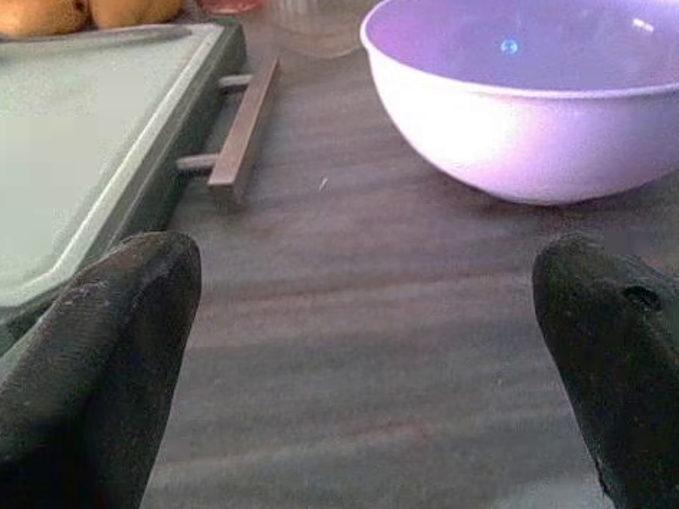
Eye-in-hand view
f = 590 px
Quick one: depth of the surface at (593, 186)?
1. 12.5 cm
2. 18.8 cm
2. 18.8 cm
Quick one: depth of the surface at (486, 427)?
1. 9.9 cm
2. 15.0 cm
2. 15.0 cm
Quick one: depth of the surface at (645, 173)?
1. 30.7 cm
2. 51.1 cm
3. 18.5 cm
3. 18.5 cm
